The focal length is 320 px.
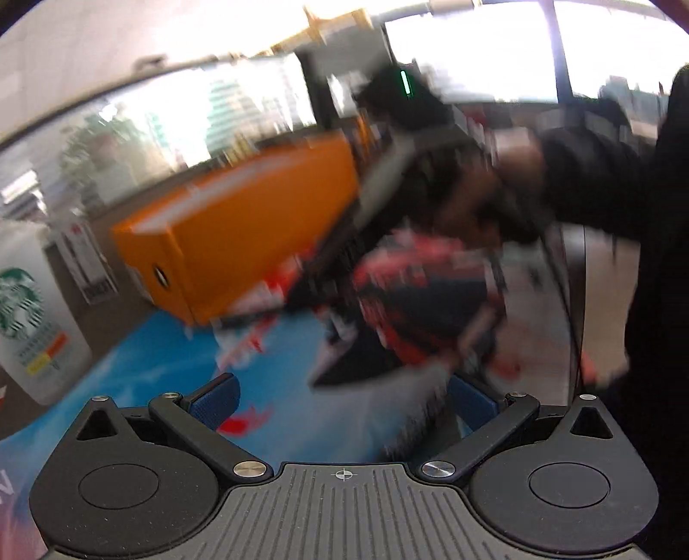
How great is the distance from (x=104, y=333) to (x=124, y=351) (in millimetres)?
94

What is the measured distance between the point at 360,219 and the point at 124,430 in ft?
0.51

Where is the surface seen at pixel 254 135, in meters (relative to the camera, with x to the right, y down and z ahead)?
(-0.215, -0.380, 0.665)

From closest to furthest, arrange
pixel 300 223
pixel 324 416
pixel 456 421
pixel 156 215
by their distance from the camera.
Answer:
pixel 456 421 → pixel 324 416 → pixel 300 223 → pixel 156 215

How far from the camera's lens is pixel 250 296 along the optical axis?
0.31m

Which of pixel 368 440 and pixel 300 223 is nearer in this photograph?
pixel 368 440

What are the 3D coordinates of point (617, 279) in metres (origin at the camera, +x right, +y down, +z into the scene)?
(1.438, -0.098, 1.250)

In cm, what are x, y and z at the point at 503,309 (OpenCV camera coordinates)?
(11.6, 0.9, 21.7)

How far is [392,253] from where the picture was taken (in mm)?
320

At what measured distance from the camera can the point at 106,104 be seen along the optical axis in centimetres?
38.1

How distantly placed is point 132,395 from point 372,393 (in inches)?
8.10

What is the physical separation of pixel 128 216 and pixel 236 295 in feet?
1.23

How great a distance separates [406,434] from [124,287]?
0.50 metres

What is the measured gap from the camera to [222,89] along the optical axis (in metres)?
0.56

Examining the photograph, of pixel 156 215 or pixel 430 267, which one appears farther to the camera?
pixel 156 215

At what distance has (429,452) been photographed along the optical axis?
0.15 metres

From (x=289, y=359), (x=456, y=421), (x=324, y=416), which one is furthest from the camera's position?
(x=289, y=359)

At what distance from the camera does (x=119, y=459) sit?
0.05 metres

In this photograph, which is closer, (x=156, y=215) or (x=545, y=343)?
(x=545, y=343)

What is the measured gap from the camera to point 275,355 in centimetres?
23.4

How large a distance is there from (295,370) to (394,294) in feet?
0.34

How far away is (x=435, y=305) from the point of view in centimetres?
24.0

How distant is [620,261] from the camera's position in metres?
1.35
